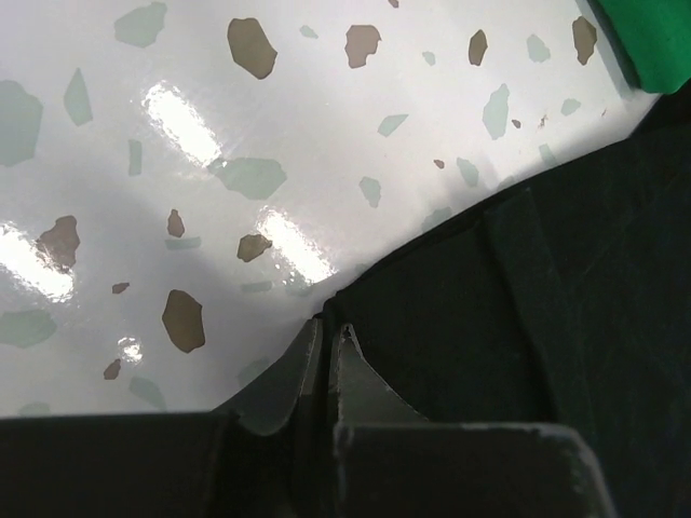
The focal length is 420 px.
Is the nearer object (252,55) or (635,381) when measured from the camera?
(252,55)

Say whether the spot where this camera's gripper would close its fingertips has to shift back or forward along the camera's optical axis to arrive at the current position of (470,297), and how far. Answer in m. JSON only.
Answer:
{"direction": "forward", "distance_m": 0.022}

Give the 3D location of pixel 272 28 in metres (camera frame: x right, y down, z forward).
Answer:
(-0.026, -0.077, 0.137)

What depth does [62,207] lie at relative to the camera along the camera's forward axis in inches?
4.77

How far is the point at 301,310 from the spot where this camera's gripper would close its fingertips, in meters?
0.013

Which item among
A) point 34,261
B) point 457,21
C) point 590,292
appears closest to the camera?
point 34,261

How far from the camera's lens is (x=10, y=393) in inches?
4.78

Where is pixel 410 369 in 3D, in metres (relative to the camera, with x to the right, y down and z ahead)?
(0.023, 0.042, 0.164)

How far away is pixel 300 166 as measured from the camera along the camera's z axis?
0.145m

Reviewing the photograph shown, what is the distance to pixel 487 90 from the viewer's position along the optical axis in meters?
0.170

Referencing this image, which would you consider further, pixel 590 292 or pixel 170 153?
pixel 590 292

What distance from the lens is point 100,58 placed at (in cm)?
12.0

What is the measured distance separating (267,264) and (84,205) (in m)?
0.057

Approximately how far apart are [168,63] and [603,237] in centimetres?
18.8

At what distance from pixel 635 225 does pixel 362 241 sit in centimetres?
14.2

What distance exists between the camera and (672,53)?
17.4cm

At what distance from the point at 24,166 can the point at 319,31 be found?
3.91 inches

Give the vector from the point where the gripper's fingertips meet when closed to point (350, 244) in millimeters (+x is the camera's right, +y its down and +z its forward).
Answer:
(7, -31, 7)

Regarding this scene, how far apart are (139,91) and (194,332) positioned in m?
0.077

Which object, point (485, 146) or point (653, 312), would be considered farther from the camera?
point (653, 312)

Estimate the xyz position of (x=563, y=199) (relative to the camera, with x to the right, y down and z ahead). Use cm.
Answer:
(9.0, -2.7, 18.0)

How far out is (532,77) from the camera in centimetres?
17.7

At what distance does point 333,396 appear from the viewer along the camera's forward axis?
0.277ft

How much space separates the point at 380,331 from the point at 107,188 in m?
0.102

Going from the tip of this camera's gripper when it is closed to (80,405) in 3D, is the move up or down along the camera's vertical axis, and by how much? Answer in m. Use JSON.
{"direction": "down", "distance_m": 0.020}

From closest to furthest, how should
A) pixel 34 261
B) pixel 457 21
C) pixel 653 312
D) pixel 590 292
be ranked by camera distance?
pixel 34 261 → pixel 457 21 → pixel 590 292 → pixel 653 312

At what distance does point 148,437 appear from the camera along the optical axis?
32 mm
